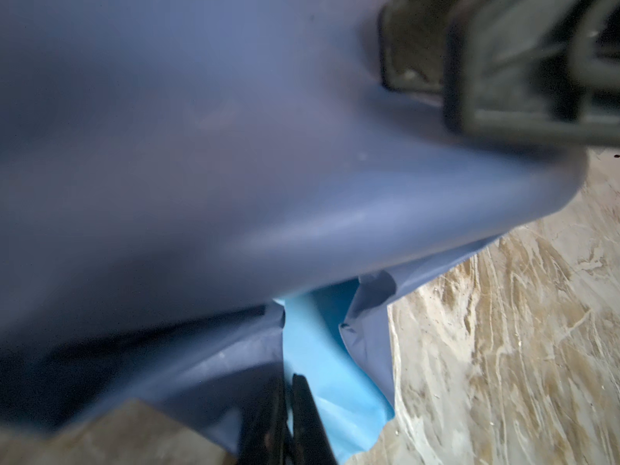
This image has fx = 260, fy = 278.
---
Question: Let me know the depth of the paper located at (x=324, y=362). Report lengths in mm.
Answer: 104mm

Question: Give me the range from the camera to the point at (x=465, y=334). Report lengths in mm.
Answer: 159mm

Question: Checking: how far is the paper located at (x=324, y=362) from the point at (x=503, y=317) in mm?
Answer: 146mm

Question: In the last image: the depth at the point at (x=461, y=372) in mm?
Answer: 146mm

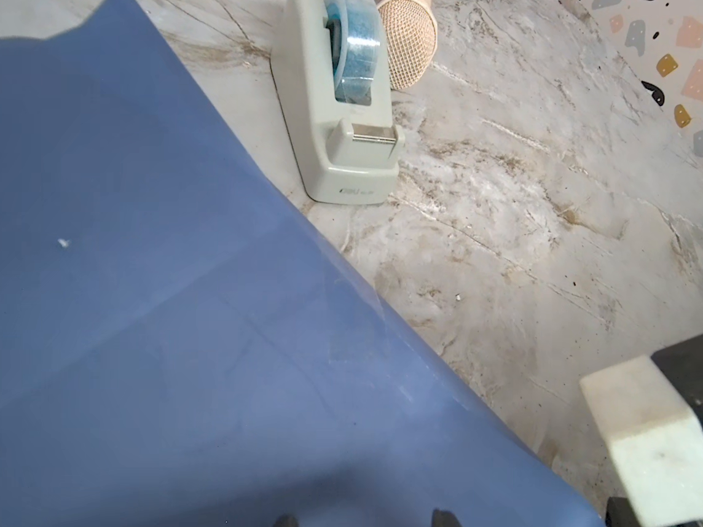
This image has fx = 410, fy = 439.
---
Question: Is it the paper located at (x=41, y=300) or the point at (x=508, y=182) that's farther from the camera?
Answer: The point at (x=508, y=182)

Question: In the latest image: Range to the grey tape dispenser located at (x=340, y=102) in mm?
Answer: 231mm

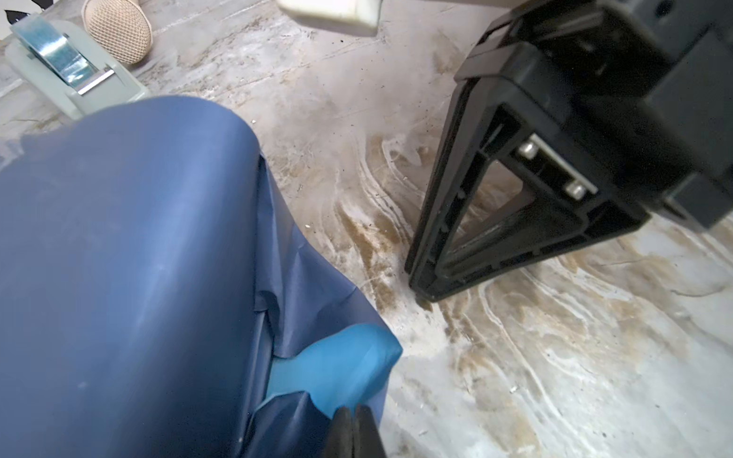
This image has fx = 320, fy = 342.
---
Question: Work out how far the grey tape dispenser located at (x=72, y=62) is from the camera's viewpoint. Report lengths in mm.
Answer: 221mm

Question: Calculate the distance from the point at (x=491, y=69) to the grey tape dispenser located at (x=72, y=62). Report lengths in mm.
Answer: 279mm

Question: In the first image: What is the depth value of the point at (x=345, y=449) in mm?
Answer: 98mm

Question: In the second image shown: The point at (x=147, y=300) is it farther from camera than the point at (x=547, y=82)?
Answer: No

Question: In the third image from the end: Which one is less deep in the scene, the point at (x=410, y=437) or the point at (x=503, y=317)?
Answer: The point at (x=410, y=437)

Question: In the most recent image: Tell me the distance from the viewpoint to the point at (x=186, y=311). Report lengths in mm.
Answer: 73mm

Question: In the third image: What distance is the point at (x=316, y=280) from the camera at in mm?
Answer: 147mm

